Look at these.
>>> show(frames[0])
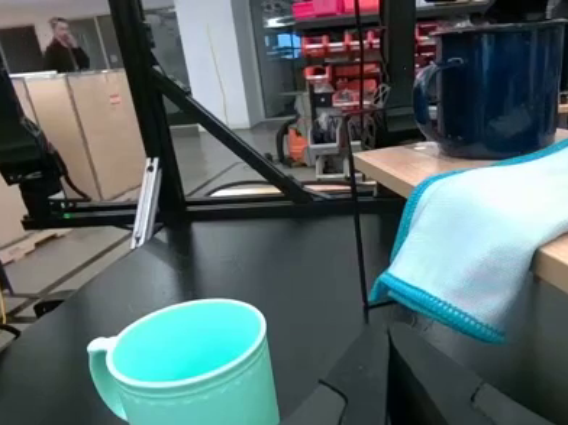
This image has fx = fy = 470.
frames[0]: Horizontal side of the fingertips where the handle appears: left
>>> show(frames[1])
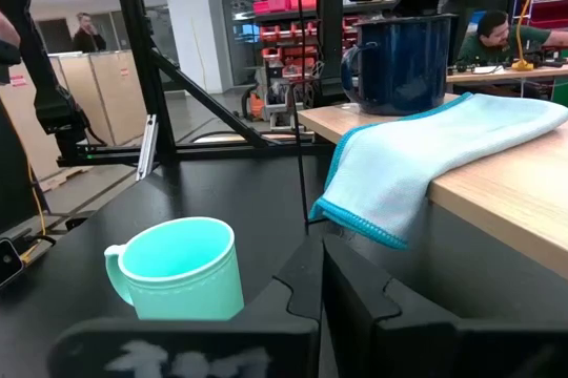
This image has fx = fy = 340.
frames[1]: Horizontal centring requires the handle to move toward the right.
